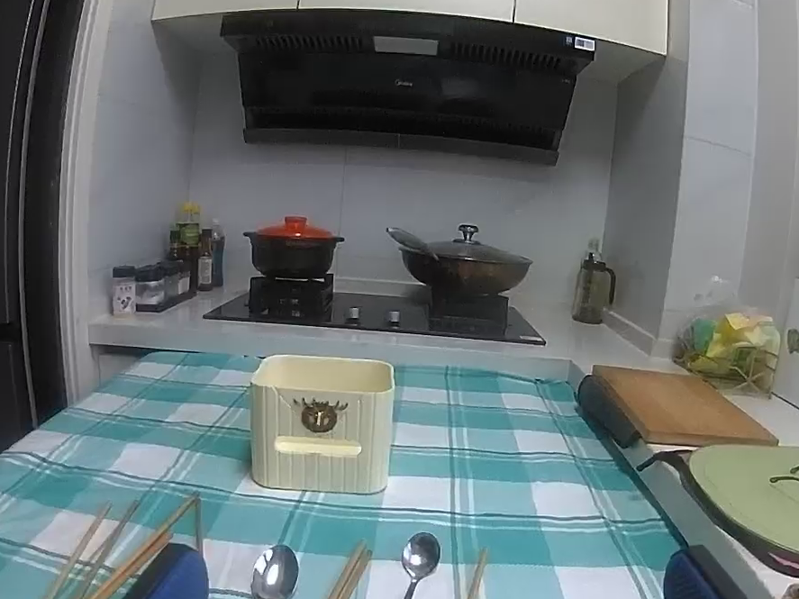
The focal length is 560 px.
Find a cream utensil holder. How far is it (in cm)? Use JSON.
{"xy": [320, 412], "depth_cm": 58.3}
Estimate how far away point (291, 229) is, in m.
1.257
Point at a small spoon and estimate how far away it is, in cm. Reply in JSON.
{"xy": [275, 575], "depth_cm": 43.5}
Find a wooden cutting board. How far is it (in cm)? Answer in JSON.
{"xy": [670, 407], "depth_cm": 76.1}
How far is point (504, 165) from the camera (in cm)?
149.4
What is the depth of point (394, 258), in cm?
157.3
